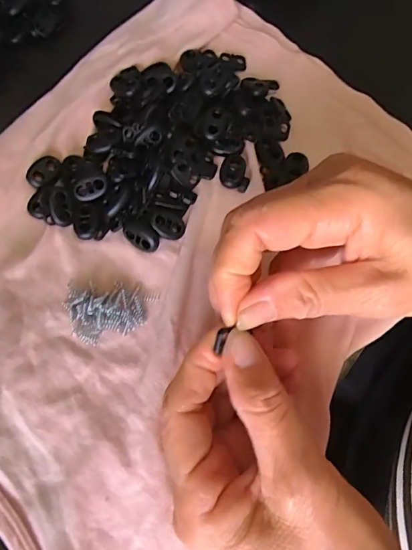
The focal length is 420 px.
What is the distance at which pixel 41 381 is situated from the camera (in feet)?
0.714

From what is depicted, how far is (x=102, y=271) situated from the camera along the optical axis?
0.239 m

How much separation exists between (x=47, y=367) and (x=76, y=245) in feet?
0.227

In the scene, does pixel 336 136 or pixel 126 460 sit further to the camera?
pixel 336 136

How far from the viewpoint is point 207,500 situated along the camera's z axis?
15.6cm

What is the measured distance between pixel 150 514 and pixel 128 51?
26.7 centimetres

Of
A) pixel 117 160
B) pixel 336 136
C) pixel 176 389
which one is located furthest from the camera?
pixel 336 136

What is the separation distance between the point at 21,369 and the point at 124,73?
187 millimetres

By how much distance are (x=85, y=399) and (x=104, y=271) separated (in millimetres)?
70

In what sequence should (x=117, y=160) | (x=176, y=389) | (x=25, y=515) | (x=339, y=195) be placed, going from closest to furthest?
(x=339, y=195)
(x=176, y=389)
(x=25, y=515)
(x=117, y=160)

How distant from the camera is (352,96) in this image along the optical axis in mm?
271

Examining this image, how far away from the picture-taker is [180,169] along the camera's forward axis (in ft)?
0.811

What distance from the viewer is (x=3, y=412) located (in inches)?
8.33

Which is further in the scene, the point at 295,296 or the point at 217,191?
the point at 217,191

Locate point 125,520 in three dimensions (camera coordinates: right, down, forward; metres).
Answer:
(-0.037, 0.112, 0.193)

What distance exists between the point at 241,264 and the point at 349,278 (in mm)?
43

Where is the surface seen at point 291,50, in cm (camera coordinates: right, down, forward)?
(5.8, -15.0, 28.2)

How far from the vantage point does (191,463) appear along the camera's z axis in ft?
0.533

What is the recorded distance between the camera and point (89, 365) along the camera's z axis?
0.724 ft

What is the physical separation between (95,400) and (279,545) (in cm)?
10.9

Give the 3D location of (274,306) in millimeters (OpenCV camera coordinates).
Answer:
(28, 13, 171)

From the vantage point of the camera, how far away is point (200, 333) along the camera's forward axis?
225mm

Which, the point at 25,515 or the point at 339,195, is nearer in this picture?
the point at 339,195
